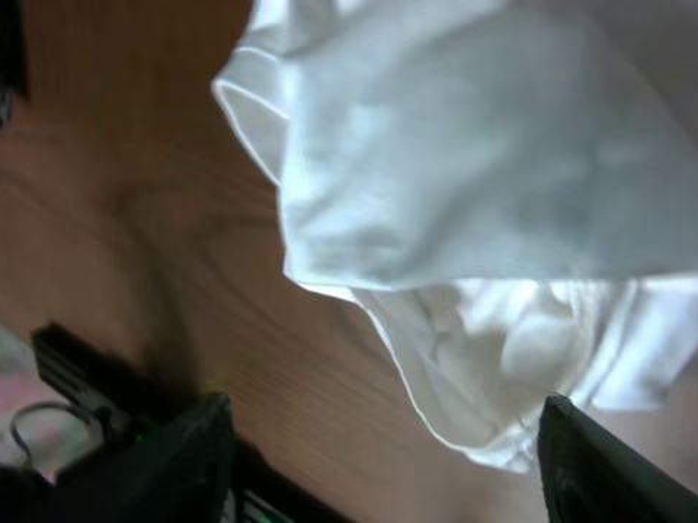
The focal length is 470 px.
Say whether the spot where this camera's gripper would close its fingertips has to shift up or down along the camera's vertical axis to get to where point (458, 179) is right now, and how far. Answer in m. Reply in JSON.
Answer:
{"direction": "up", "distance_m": 0.054}

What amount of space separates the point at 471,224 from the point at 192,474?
0.250ft

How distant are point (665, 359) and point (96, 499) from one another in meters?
0.188

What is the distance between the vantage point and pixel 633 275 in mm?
95

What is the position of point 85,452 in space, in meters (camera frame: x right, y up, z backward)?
(-0.224, -0.163, -0.419)

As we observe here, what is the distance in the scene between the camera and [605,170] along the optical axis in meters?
0.101

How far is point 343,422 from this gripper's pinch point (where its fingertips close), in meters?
0.213

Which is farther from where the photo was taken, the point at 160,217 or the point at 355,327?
the point at 160,217

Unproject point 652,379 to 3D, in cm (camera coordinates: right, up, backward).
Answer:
(11.9, -4.7, -17.5)

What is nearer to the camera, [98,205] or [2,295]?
[98,205]

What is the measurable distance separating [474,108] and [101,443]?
449mm

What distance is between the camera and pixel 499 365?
0.573 feet

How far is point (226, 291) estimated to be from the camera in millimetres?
327

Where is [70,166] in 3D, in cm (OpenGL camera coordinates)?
(-22.4, 7.7, -39.8)

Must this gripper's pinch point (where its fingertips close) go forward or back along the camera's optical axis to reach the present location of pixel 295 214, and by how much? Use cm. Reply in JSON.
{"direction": "forward", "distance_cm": 3.9}

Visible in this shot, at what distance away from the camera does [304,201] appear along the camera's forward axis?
0.433ft

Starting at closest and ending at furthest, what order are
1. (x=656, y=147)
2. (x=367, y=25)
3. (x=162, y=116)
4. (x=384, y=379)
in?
(x=656, y=147) → (x=367, y=25) → (x=384, y=379) → (x=162, y=116)

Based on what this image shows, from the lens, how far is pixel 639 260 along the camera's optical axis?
0.312 feet

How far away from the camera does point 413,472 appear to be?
275 millimetres

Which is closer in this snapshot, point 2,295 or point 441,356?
point 441,356

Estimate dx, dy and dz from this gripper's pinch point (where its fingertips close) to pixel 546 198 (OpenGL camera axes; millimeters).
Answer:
(37, 49, -9)

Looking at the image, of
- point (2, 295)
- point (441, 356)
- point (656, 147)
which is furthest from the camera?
point (2, 295)

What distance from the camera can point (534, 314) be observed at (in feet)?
0.553

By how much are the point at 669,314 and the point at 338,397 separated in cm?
19.1

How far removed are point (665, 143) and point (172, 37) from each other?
0.276 meters

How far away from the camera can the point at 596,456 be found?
6.9 centimetres

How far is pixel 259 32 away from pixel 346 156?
0.059 metres
